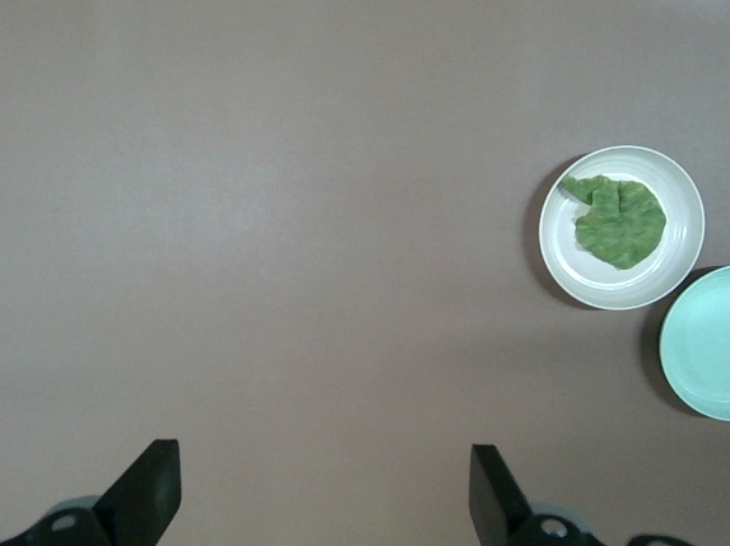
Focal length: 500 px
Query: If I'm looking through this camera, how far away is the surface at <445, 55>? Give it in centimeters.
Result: 60.9 centimeters
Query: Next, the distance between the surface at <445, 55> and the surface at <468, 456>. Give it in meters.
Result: 0.514 meters
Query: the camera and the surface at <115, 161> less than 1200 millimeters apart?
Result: yep
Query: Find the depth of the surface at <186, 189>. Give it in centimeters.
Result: 62.6 centimeters
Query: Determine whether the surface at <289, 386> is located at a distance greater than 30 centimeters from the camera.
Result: yep
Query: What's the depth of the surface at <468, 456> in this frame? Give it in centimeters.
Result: 65.1 centimeters
